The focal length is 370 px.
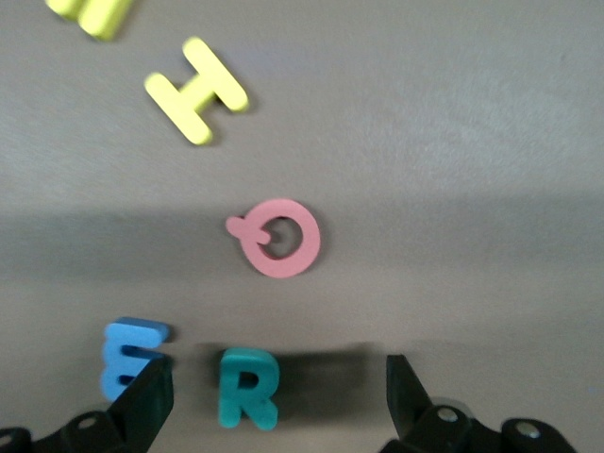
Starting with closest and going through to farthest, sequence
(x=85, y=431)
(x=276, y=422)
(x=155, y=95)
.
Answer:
(x=85, y=431), (x=155, y=95), (x=276, y=422)

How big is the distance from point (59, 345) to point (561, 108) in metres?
0.24

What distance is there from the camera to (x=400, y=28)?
14.7 cm

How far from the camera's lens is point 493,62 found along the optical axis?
0.15 metres

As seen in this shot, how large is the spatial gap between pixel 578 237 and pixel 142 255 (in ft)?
0.62

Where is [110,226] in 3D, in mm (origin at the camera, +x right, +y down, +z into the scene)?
(-84, 0, 157)

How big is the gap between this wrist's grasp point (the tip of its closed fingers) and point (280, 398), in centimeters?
1.8

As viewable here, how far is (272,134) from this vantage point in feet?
0.50

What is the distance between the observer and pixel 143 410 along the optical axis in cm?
12.2

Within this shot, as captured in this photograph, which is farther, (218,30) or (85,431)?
(218,30)

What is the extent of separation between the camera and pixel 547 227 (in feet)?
0.51

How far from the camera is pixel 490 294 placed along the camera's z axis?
15.8cm

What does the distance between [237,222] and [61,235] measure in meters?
0.08

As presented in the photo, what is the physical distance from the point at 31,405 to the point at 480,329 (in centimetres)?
20.7

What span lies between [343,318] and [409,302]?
0.03 m

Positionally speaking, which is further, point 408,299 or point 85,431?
point 408,299

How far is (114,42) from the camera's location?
0.15 m

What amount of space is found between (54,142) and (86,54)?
3.9cm

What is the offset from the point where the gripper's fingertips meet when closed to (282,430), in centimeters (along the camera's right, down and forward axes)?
(0.1, 3.4, 0.3)

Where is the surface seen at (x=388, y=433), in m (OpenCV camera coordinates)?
(0.039, 0.094, 0.166)

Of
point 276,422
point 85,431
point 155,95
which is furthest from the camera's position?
point 276,422

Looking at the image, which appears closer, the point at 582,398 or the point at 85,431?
the point at 85,431

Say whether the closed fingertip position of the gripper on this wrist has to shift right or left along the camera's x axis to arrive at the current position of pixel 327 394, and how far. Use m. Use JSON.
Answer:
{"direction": "right", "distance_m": 0.021}

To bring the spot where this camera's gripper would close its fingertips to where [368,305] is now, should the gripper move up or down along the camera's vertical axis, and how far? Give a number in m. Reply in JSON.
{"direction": "up", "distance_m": 0.026}

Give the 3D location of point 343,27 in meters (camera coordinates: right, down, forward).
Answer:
(0.016, -0.081, 0.147)

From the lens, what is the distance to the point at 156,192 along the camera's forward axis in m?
0.16

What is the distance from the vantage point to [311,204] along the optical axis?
0.15 m
